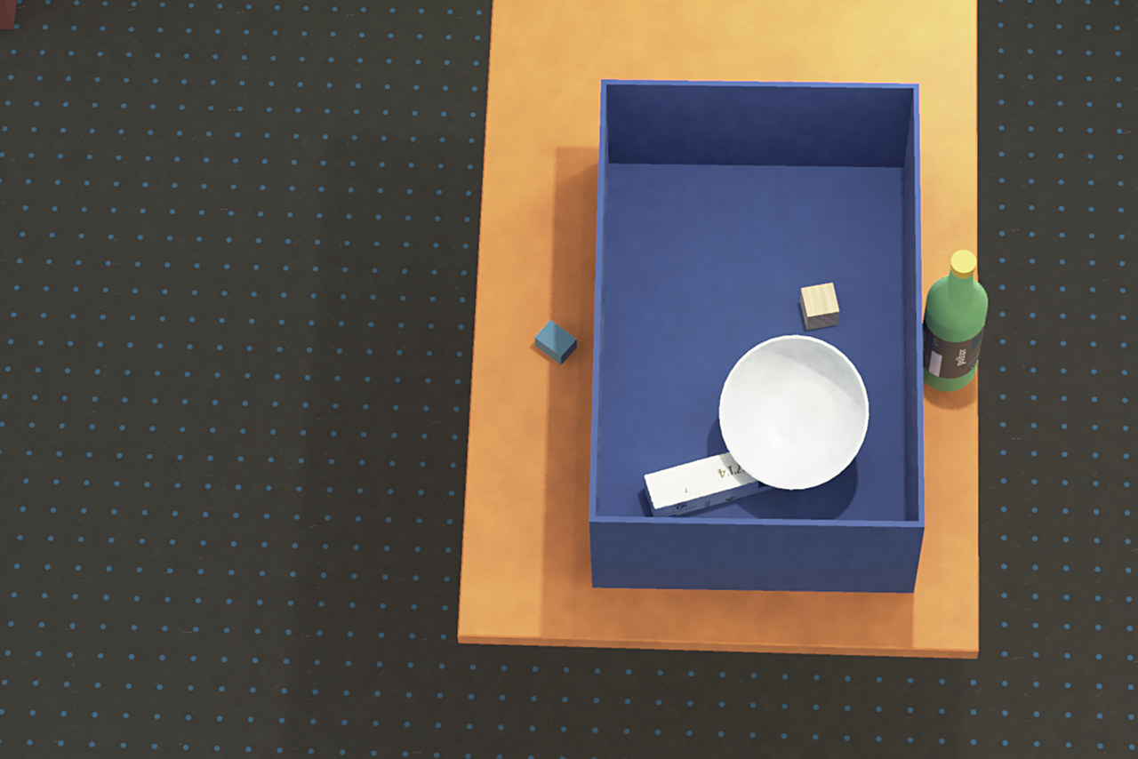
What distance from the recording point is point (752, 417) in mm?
4834

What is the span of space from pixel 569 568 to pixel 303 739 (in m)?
0.992

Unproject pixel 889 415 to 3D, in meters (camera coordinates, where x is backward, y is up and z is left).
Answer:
(-4.892, -0.046, -0.406)

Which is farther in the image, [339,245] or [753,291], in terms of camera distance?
[339,245]

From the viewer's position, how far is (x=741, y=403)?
4.825 meters

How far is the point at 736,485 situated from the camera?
4813 millimetres

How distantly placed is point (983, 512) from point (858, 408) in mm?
1071

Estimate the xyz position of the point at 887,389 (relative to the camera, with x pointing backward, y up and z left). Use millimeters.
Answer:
(-4907, -13, -405)

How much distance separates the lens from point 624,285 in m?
4.975

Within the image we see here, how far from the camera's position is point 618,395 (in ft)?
16.116

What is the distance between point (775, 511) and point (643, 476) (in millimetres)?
173

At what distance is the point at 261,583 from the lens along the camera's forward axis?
18.980ft

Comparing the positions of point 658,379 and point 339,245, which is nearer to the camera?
point 658,379

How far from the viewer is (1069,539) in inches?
227.76

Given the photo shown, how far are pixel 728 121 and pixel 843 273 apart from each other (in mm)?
248

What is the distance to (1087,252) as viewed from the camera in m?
5.979

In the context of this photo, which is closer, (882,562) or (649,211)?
(882,562)

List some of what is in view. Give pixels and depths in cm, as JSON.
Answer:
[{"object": "bottle", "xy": [953, 325], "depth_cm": 473.4}, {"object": "block", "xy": [819, 306], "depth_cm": 491.2}]
